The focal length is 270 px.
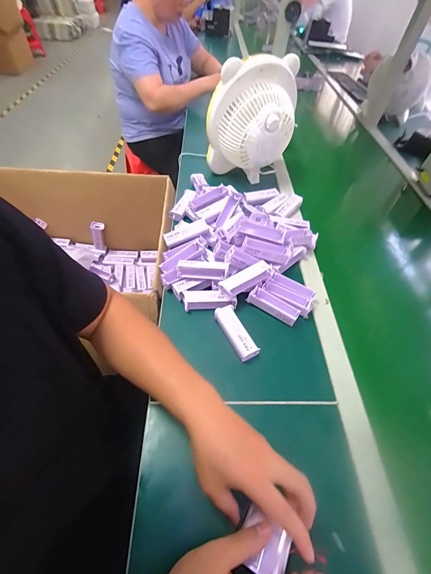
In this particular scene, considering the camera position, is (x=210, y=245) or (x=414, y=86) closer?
(x=210, y=245)

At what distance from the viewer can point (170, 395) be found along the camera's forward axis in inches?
13.54

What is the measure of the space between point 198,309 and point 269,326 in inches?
5.58

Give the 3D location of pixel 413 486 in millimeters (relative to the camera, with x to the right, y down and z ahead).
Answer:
(520, 524, 720)

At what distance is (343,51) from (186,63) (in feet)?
4.11

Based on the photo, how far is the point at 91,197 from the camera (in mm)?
844

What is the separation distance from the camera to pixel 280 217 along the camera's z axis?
0.69 m

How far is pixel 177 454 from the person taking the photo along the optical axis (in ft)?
1.31

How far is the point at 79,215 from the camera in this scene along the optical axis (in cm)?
87.5

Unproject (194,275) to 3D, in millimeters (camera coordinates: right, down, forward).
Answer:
(-42, -23, 543)

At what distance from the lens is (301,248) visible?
61.4 centimetres

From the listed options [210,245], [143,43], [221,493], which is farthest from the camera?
[143,43]

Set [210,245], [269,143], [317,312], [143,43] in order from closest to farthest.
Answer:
[317,312], [210,245], [269,143], [143,43]

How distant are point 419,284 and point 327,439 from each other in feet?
6.94

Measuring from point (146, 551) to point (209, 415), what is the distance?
0.568ft

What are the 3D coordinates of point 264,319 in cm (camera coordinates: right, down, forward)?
(9.6, 6.3, 53.6)

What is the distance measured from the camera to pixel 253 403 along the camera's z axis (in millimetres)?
431

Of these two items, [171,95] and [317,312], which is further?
[171,95]

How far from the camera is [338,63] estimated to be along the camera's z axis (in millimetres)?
1768

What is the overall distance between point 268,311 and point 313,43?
2.26 m

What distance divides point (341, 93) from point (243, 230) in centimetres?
127.9

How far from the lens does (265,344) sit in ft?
1.65

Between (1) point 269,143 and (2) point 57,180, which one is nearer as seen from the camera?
(1) point 269,143
